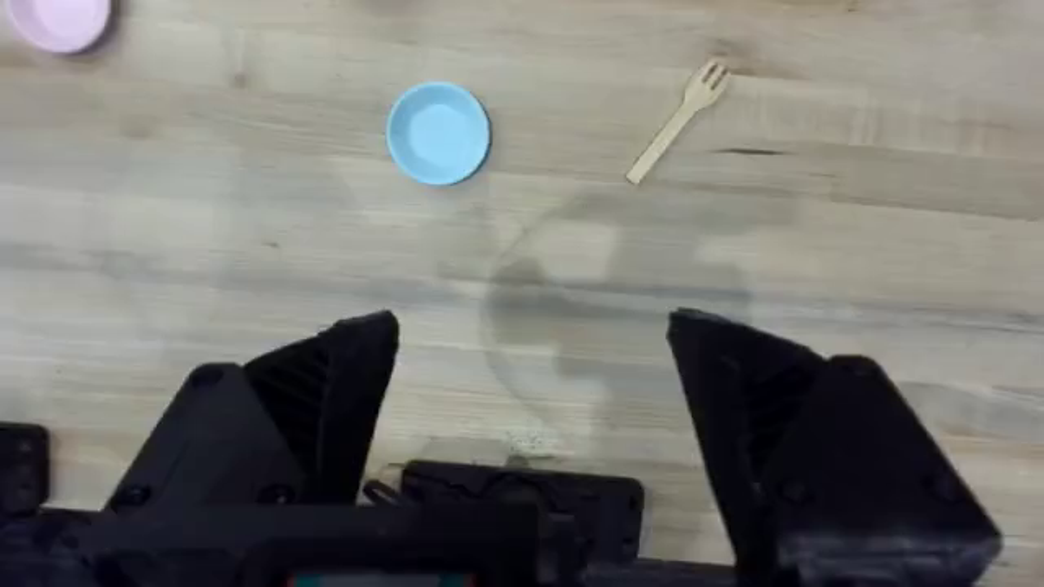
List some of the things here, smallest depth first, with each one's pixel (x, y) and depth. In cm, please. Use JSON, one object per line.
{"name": "wooden fork", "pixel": [708, 83], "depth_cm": 46.3}
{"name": "blue bowl", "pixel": [437, 132], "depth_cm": 46.6}

